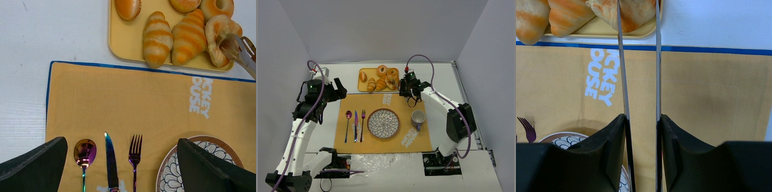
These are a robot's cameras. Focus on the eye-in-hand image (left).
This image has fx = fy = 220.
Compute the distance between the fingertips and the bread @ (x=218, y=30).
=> ~408 millimeters
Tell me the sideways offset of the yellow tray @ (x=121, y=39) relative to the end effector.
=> Left by 14 millimeters
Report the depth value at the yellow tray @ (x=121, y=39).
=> ~447 millimeters
